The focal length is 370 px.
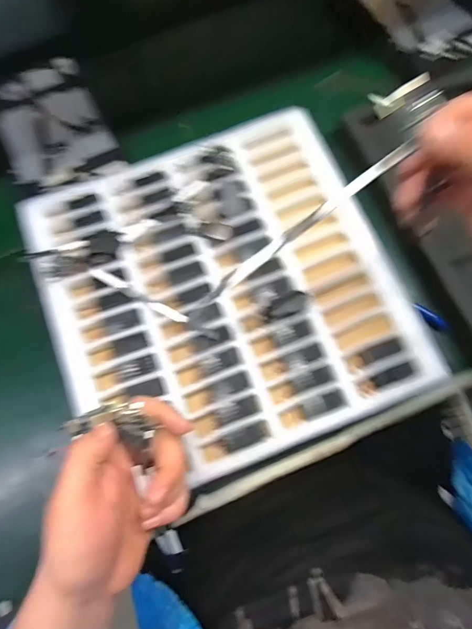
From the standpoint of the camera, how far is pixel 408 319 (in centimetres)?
37.0

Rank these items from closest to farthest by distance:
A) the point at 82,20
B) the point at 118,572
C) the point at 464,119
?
the point at 464,119 < the point at 118,572 < the point at 82,20

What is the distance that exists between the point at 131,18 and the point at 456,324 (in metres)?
1.106

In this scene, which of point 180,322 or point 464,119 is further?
point 180,322

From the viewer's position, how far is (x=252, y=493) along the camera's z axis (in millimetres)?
414

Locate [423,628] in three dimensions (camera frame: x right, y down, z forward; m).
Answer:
(0.122, 0.205, 0.246)

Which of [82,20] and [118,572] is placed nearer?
[118,572]

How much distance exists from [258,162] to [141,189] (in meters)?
0.141

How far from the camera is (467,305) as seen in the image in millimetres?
435

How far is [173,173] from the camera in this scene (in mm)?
424

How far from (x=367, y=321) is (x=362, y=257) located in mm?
69

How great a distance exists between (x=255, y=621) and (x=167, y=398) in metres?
0.189

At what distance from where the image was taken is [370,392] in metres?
0.361

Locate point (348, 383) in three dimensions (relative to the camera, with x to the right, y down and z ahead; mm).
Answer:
(107, 67, 359)

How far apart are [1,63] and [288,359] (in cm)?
109.8

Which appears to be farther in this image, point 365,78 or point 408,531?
point 365,78

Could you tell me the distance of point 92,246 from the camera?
0.393 m

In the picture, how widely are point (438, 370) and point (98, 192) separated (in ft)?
1.315

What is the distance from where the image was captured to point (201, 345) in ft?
1.215

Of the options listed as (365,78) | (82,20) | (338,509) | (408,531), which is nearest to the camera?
(408,531)

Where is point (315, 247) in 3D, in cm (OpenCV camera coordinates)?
(9.1, -7.6, 42.9)

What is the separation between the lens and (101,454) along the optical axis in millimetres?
240

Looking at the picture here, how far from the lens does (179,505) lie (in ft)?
0.907
